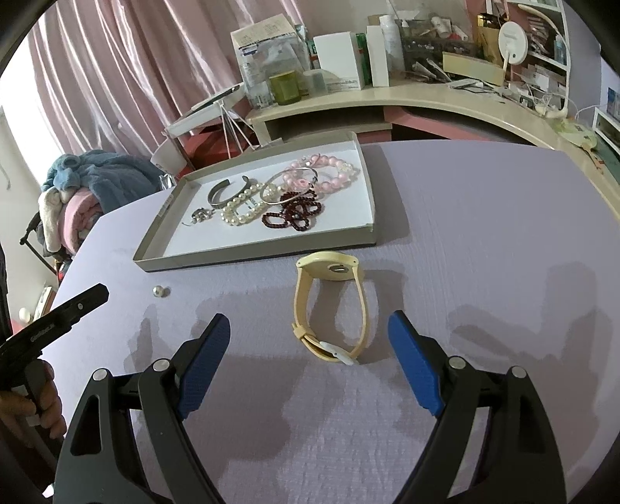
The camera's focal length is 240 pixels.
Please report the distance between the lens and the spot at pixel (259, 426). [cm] 13.4 centimeters
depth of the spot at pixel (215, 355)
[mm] 90 millimeters
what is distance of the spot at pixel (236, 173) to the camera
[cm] 35.8 centimeters
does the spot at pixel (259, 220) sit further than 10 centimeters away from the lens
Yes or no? Yes
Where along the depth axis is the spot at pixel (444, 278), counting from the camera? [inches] 6.7 inches
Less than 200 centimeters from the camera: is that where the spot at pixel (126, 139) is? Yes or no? Yes
